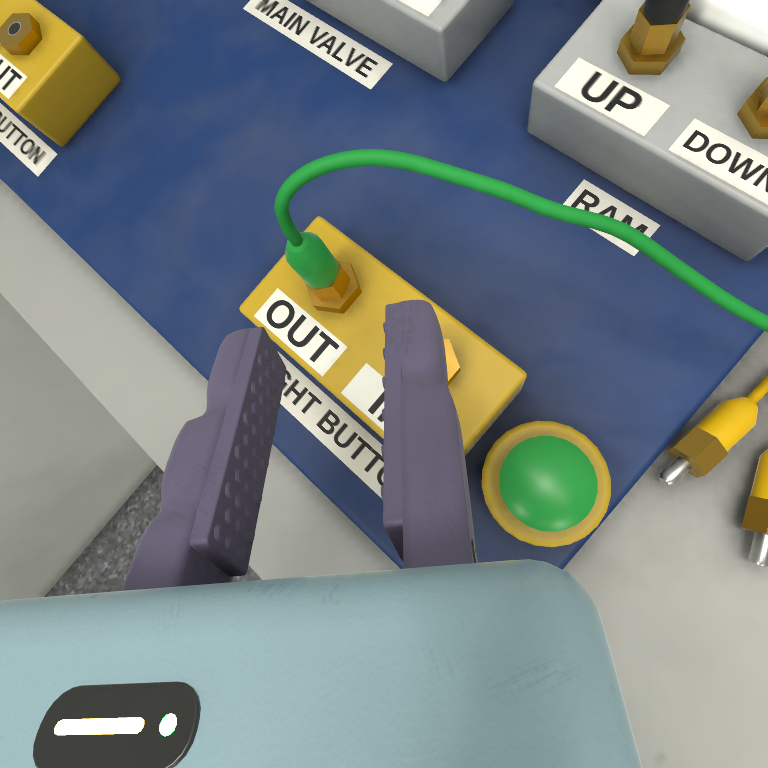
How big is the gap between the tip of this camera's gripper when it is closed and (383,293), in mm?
74

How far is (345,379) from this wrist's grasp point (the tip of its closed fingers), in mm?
70

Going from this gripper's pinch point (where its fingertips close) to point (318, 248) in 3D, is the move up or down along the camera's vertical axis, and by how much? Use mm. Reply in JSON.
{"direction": "up", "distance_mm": 31}

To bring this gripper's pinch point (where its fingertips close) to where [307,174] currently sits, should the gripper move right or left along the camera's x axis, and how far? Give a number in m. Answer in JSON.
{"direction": "left", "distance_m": 0.021}

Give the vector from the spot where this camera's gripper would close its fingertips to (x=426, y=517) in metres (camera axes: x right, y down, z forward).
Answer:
(0.005, 0.034, -0.044)

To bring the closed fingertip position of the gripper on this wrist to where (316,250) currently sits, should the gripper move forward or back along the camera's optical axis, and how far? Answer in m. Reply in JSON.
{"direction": "forward", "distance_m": 0.038}

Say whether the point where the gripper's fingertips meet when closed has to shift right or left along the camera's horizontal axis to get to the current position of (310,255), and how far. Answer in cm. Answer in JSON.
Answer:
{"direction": "left", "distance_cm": 2.5}

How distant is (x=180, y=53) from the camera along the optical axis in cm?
27.1

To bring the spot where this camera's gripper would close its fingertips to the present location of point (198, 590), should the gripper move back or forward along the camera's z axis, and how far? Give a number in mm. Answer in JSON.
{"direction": "back", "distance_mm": 55}

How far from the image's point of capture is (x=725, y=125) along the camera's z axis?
0.571ft

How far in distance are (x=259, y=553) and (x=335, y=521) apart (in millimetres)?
39

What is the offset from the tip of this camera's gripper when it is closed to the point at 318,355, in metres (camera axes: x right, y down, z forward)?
(-0.027, 0.002, 0.071)

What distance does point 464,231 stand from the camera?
0.219m

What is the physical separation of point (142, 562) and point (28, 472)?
966 millimetres

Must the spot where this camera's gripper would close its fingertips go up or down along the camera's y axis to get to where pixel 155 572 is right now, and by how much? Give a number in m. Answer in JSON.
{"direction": "down", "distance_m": 0.044}

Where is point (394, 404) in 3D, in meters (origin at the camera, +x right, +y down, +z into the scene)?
(0.002, 0.004, 0.092)

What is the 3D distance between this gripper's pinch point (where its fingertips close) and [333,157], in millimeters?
47

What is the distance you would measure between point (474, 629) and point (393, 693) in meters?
0.010

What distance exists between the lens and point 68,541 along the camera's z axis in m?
1.076

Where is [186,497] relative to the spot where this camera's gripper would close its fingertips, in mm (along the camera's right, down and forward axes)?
(-37, 34, -30)
